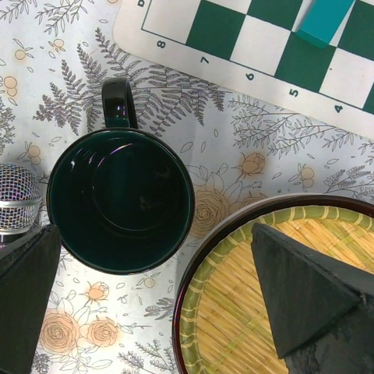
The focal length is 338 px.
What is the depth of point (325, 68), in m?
0.261
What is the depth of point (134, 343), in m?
0.302
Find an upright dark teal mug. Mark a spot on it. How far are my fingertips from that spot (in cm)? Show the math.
Where the fingertips would meet: at (154, 232), depth ≈ 14.9 cm
Upright dark teal mug: at (121, 201), depth ≈ 28.0 cm
Forward = object depth - fingertip depth = 28.0 - 14.9 = 13.1 cm
Right of the fingertips ≈ -2.9 cm
Down from the fingertips ≈ -0.9 cm
Straight-line distance = √(forward² + right² + down²) = √(13.1² + (-2.9)² + (-0.9)²) = 13.4 cm
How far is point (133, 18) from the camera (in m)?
0.267
